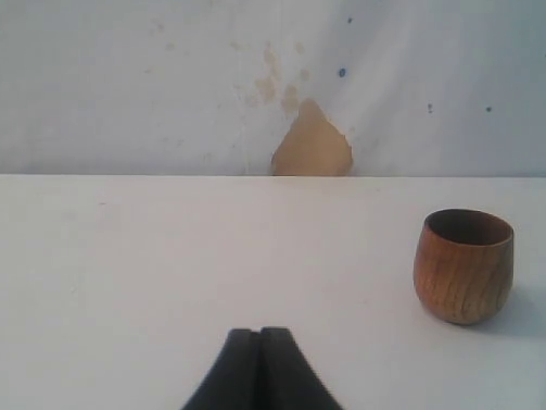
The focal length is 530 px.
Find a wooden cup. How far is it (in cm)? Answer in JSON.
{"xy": [464, 265], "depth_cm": 39.9}
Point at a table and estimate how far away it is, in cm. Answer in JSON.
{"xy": [68, 306], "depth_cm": 46.9}
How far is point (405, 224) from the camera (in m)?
0.606
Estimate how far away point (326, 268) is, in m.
0.521
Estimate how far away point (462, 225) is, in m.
0.454
